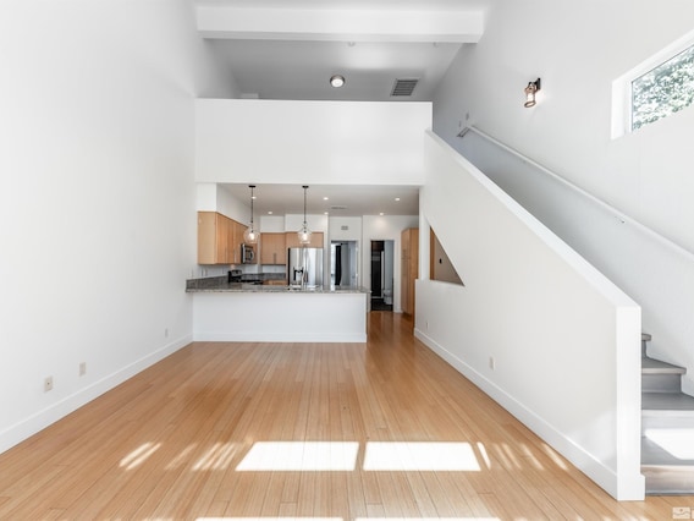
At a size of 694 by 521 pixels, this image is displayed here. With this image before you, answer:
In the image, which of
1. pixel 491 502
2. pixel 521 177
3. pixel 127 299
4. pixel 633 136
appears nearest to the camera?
pixel 491 502

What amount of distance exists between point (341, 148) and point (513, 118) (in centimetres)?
249

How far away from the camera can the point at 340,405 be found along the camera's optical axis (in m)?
3.14

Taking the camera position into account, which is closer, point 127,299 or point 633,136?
point 633,136

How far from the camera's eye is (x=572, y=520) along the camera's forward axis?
5.90ft

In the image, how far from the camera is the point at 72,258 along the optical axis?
112 inches

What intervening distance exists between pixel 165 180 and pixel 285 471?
3.81 meters

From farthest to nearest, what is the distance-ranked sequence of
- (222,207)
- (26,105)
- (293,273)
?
(293,273), (222,207), (26,105)

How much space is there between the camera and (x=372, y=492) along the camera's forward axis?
1.96m

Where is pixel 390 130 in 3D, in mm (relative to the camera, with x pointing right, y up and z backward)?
(687, 2097, -5805)

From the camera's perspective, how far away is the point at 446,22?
565 cm

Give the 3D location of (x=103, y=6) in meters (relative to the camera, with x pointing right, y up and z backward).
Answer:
(-2.26, 2.34, -3.20)

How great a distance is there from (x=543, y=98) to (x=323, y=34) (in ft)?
10.8

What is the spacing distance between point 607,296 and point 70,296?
12.5ft

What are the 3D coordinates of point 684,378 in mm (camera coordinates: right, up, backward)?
(2310, -810, -2561)

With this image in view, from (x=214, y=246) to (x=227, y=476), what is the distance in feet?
13.3

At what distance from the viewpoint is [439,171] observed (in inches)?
200

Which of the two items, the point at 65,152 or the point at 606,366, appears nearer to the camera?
the point at 606,366

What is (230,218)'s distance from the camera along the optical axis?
634cm

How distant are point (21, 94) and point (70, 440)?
7.92ft

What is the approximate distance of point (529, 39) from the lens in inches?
181

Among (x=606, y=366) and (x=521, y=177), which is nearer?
(x=606, y=366)

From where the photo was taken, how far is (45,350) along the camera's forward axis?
8.46 feet
